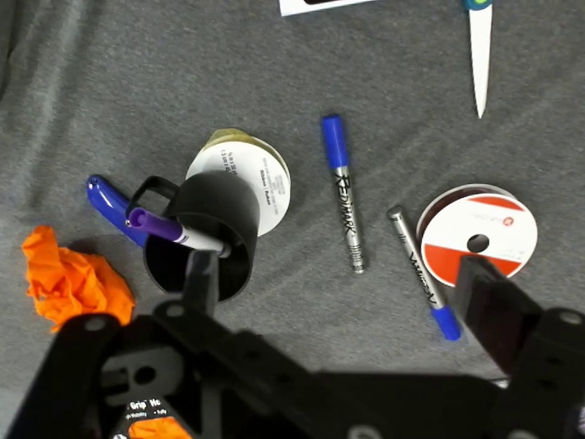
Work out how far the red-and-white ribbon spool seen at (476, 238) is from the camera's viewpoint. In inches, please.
17.6 inches

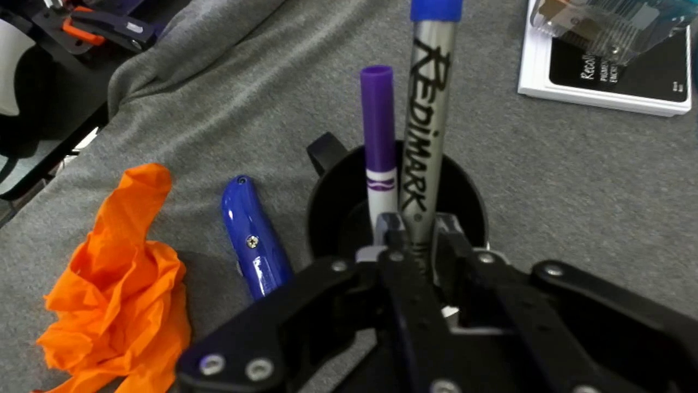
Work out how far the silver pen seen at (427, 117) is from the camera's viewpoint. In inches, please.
5.8 inches

